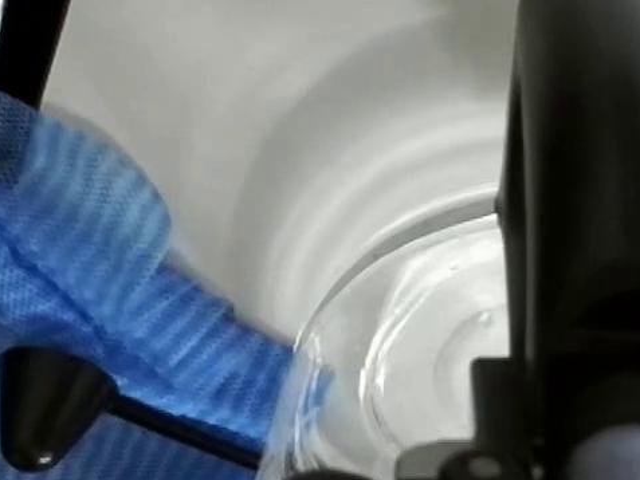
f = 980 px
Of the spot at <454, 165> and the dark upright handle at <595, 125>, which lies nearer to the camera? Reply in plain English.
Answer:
Should be the dark upright handle at <595, 125>.
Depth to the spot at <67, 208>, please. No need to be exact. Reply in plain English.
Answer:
I'd estimate 28 cm.
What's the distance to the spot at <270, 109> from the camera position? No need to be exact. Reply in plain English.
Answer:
Somewhere near 26 cm.
